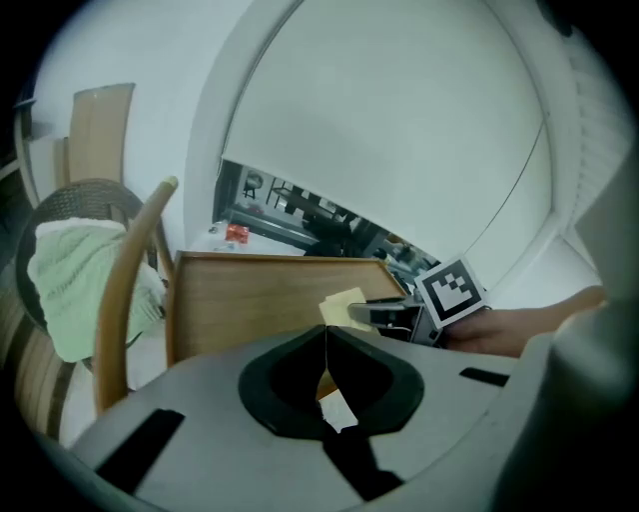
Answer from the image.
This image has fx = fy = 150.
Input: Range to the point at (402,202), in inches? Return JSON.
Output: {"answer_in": 27.1}
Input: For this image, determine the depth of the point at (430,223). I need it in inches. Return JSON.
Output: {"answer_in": 30.5}
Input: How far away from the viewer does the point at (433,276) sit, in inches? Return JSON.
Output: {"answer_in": 5.7}
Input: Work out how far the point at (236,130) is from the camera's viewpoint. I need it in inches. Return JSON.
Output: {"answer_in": 17.4}
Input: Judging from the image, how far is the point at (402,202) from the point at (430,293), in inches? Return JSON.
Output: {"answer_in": 27.0}
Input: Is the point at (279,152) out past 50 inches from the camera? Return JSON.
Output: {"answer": false}
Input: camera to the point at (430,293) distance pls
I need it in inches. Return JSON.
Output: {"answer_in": 5.6}
